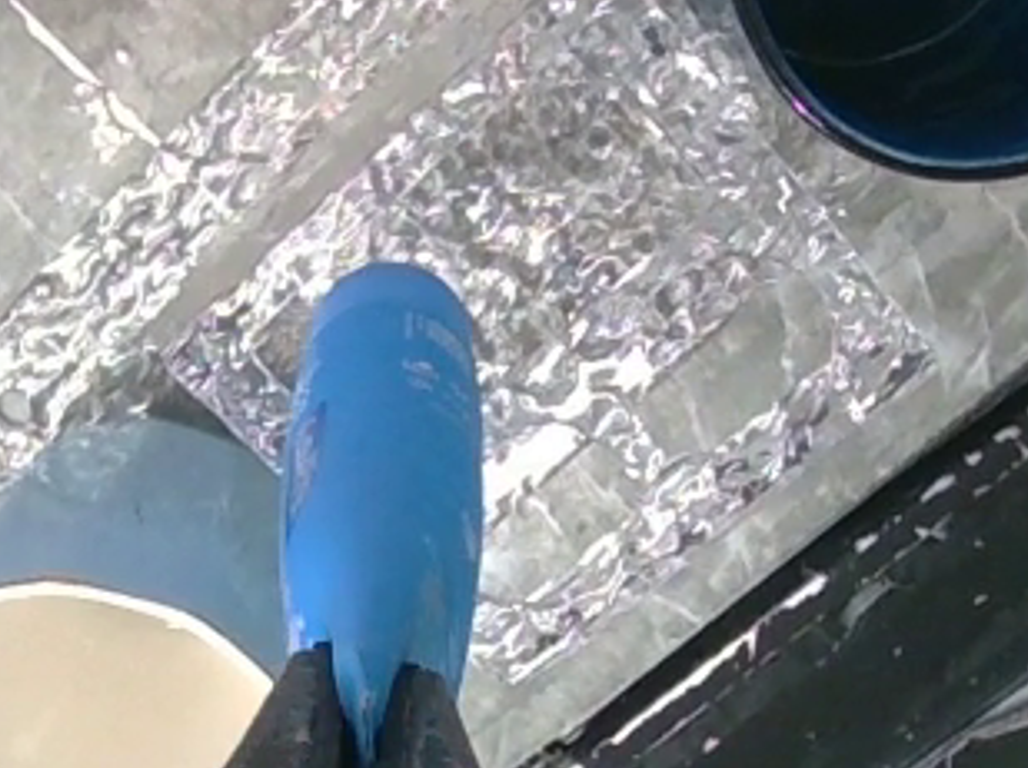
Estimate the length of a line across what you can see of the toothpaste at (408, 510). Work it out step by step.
Real size: about 2.4 cm
Opposite edges: (284, 510), (480, 510)
Apparent size = 480 - 284 = 196 px
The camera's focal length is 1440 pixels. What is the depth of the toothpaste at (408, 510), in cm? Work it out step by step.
Depth = focal length * real size / apparent size = 1440 * 2.4 / 196 = 17.6 cm
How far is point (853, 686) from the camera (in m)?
0.374
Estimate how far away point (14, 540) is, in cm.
24.9
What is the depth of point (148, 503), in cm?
26.7
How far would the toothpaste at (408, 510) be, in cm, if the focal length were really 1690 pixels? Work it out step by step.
Depth = focal length * real size / apparent size = 1690 * 2.4 / 196 = 20.7 cm
